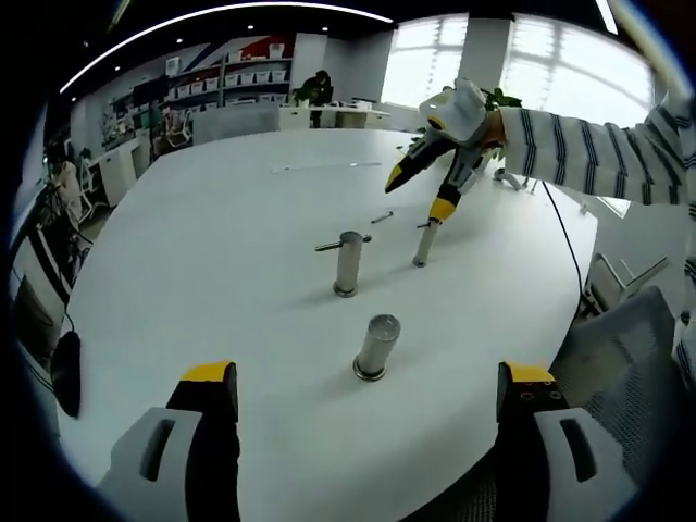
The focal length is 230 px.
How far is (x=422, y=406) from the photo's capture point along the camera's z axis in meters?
0.15

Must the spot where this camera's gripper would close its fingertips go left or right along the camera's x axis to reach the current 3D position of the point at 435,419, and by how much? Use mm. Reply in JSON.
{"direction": "right", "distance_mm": 53}

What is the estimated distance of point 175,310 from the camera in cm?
17.6

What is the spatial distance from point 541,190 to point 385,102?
3328 mm

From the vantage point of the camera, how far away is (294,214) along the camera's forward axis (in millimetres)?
330

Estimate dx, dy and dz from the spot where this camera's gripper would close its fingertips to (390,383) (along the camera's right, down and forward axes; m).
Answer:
(0.018, 0.035, 0.051)

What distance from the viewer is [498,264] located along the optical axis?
311 mm

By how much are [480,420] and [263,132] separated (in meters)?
1.19

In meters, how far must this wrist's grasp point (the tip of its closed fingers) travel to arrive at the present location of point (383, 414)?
0.06

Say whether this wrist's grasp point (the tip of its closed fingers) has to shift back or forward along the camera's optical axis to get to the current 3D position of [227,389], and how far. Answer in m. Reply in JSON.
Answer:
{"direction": "back", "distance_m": 0.044}

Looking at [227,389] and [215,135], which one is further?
[215,135]

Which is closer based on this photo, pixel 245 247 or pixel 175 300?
pixel 175 300

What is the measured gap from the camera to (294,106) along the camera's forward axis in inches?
104.29

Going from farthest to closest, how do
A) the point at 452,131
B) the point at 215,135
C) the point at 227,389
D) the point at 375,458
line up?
the point at 215,135, the point at 452,131, the point at 375,458, the point at 227,389

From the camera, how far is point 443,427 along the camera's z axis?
13.9 cm

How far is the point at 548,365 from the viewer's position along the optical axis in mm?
182

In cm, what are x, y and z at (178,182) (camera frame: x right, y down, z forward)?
(-45.5, -20.6, 40.3)

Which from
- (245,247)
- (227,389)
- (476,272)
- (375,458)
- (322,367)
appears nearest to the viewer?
(227,389)

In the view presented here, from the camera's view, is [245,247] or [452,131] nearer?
[452,131]

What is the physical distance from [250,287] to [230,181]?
32.9cm

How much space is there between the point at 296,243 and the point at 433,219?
16.9 cm

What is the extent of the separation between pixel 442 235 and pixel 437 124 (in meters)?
0.17

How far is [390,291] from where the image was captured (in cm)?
24.2

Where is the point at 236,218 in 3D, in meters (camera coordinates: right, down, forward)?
(-0.194, -0.073, 0.308)

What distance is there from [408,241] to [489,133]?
195 mm

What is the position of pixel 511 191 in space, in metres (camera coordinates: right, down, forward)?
(0.528, -0.264, 0.669)

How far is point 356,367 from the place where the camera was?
0.560 feet
